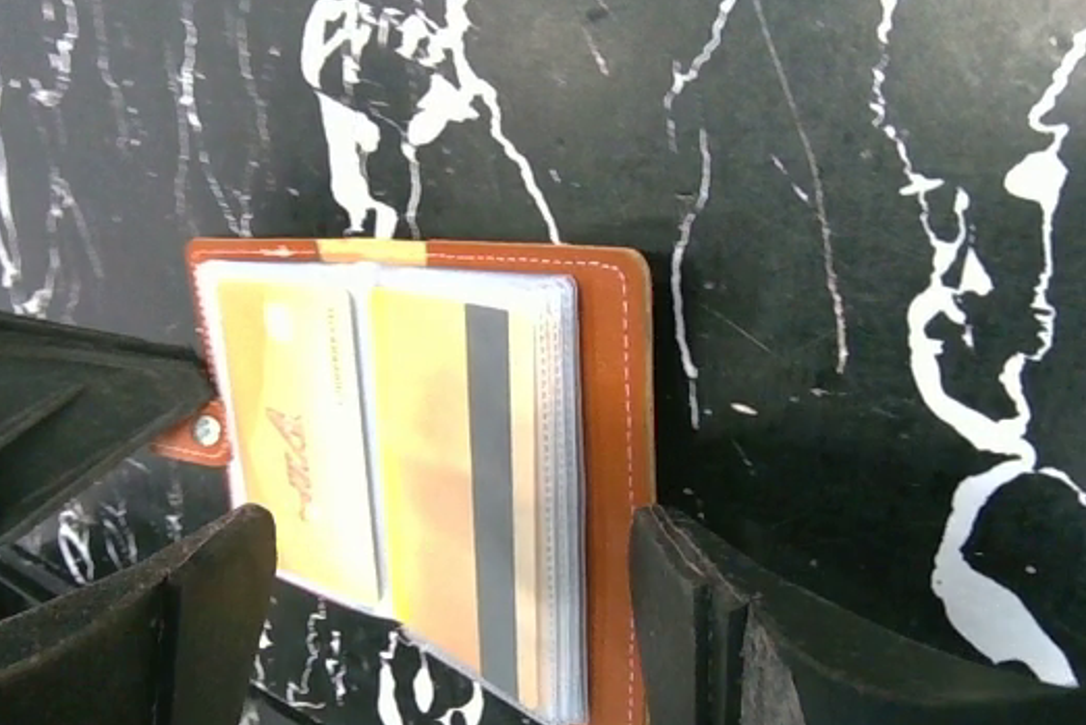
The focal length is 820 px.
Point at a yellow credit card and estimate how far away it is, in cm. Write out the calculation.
Position in the image: (287, 335)
Edge pixels: (276, 281), (308, 587)
Span in pixels = √((308 − 276)² + (587 − 281)²) = 308 px
True span ≈ 8.5 cm
Depth = focal length × true span ÷ span in pixels = 820 × 8.5 ÷ 308 = 22.6 cm
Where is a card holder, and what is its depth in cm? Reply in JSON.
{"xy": [613, 470], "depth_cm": 15.9}
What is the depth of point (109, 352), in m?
0.229
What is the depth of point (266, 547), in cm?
13.8
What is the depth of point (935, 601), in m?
0.139
